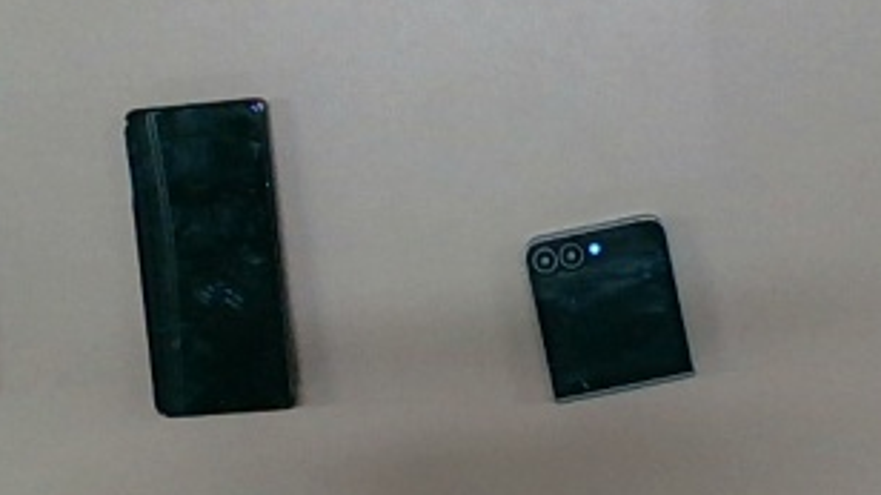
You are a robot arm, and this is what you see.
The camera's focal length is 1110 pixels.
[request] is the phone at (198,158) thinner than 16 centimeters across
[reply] yes
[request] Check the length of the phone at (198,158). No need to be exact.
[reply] It measures roughly 16 centimeters.
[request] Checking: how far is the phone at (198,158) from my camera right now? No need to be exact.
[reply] About 55 centimeters.
